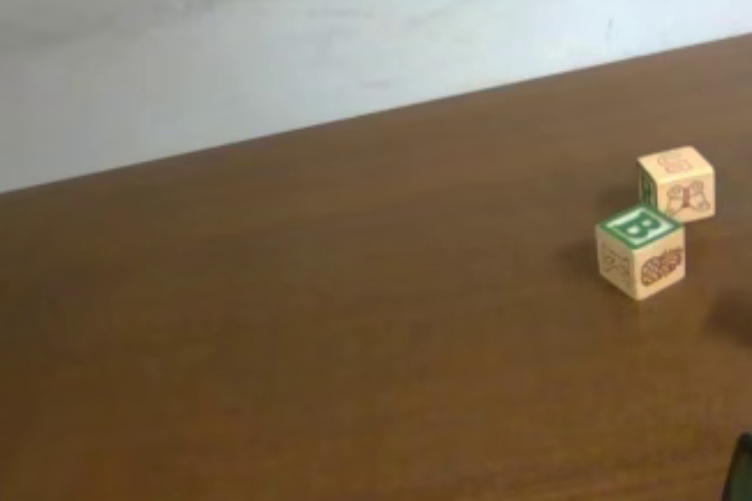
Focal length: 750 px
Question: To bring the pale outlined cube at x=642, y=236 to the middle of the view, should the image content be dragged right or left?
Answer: left

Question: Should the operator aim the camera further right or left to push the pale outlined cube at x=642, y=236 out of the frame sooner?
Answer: left

